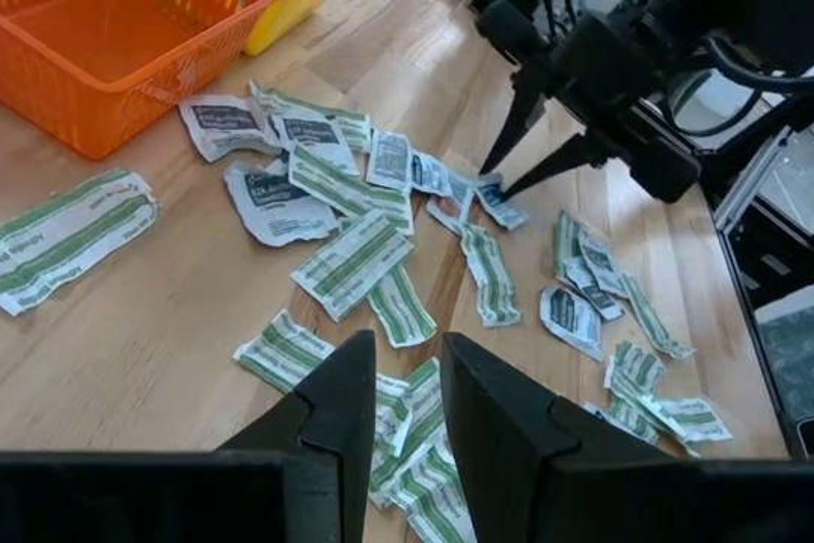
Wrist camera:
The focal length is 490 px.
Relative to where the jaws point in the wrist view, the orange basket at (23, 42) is 75 millimetres up.
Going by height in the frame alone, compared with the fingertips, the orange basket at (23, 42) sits higher.
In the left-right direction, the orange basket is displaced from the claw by 135 millimetres left.
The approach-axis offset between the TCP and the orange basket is 98 millimetres.
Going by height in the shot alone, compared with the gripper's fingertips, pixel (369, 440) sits lower.
